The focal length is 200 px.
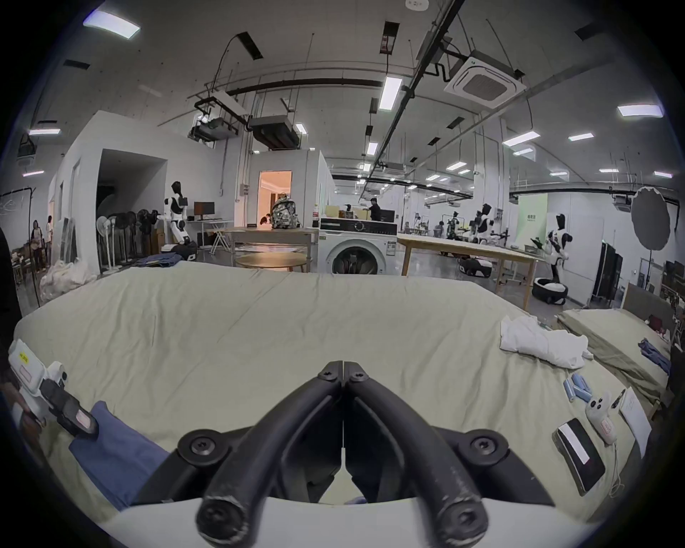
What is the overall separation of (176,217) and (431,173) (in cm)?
839.7

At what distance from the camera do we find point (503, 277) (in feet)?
11.884

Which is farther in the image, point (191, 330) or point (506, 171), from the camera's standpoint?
point (506, 171)

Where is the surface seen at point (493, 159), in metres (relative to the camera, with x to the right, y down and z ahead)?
(4.910, -3.733, 4.697)

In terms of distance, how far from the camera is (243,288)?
2.321 feet

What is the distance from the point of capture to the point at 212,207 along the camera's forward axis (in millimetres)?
4825

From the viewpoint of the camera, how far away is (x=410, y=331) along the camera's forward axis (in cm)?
49.4

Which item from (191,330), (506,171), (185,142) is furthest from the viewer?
(506,171)

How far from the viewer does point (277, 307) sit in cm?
58.3

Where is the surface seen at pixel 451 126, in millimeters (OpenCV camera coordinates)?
(4186, -5652, 5656)

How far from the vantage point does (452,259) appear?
5.751 metres

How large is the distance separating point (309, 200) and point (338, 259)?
5166 mm

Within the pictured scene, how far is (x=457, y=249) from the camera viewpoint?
1.477m

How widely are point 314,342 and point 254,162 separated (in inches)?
280.73

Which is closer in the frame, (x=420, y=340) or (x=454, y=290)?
(x=420, y=340)

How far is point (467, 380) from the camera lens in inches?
12.34

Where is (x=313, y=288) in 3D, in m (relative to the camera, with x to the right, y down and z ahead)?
(-0.112, 0.054, 0.769)

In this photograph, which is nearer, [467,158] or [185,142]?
[185,142]

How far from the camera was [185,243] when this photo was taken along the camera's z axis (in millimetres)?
3010

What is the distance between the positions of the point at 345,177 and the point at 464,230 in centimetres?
485.2

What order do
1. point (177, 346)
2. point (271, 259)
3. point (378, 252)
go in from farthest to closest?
point (271, 259), point (378, 252), point (177, 346)

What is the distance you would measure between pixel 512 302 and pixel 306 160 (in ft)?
21.258

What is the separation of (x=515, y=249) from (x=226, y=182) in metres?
7.947
